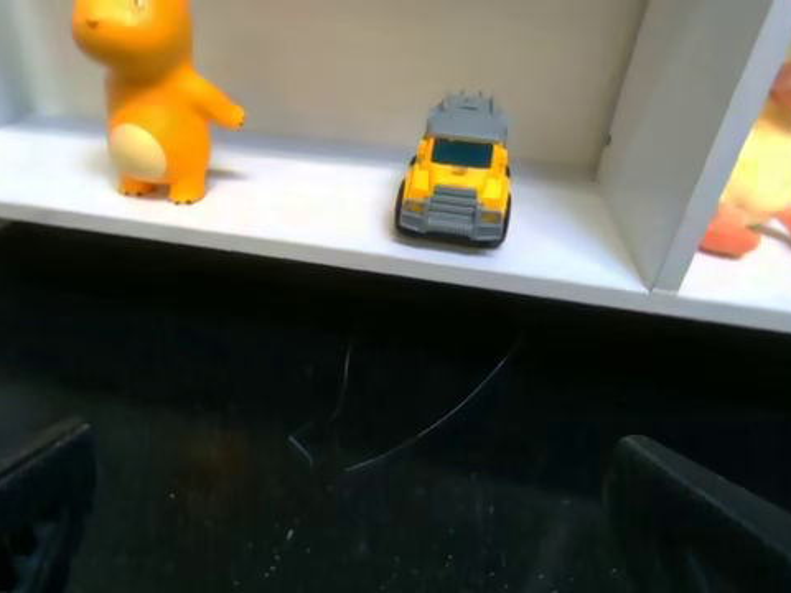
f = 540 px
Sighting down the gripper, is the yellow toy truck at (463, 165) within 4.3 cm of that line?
no
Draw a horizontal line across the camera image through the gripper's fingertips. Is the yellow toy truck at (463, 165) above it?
yes
